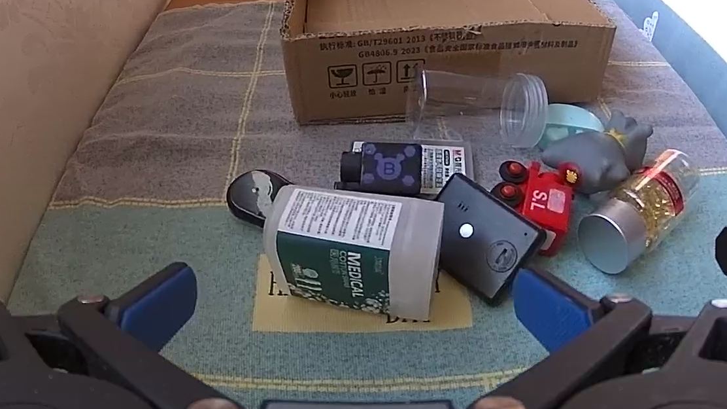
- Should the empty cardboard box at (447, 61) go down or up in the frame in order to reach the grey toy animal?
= down
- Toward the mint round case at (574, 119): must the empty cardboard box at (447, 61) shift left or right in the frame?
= right
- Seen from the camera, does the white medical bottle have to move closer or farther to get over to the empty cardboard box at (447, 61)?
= farther
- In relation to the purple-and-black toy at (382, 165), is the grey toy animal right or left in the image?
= right
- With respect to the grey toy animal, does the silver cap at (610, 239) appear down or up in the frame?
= down
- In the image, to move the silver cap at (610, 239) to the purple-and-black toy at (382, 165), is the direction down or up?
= up
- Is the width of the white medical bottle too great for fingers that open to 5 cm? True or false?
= True
